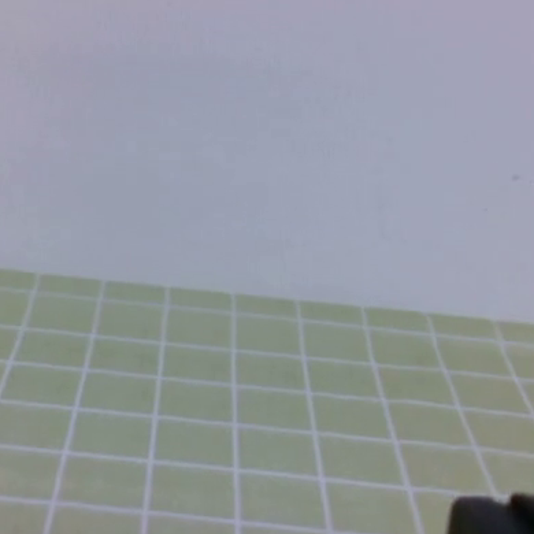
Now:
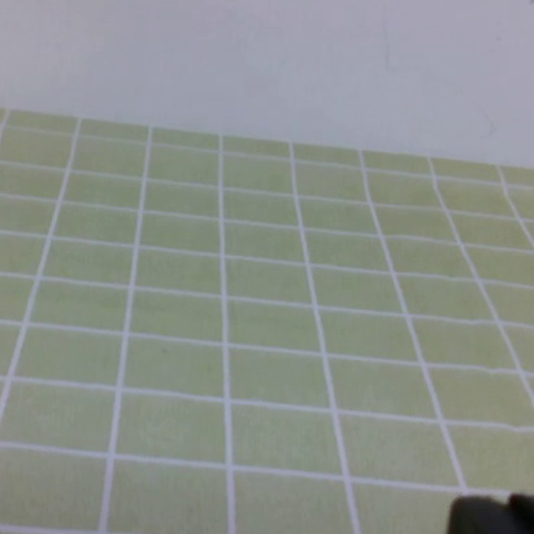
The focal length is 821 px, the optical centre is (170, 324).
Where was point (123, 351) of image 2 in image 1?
[144, 528]
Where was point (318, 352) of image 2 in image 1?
[324, 526]
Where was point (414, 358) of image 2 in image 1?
[414, 530]
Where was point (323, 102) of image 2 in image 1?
[328, 267]
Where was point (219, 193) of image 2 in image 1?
[232, 356]
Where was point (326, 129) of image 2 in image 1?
[331, 290]
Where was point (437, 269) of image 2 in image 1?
[436, 433]
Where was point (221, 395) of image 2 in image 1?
out of view
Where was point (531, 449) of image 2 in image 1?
out of view
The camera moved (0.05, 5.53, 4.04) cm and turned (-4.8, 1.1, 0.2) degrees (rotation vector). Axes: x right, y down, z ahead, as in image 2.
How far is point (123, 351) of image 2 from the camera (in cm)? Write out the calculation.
In image 1: (144, 528)
Lens distortion: small
With the camera's turn undone = (144, 528) rotated by (4.8, -1.1, -0.2) degrees = (129, 457)
Shift in y = 457 - 351 = 106 px
Pixels from centre = 457 - 324 = 133 px
Depth = (focal length * move down - pixels from centre * move ahead) / shift = (821 * 5.53 - 133 * 4.04) / 106 = (4540.13 - 537.32) / 106 = 4002.81 / 106 = 37.8 cm
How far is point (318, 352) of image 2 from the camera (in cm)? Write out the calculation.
In image 1: (324, 526)
Lens distortion: small
With the camera's turn undone = (324, 526) rotated by (4.8, -1.1, -0.2) degrees = (306, 453)
Shift in y = 453 - 352 = 101 px
Pixels from centre = 453 - 324 = 129 px
Depth = (focal length * move down - pixels from centre * move ahead) / shift = (821 * 5.53 - 129 * 4.04) / 101 = (4540.13 - 521.16) / 101 = 4018.97 / 101 = 39.8 cm
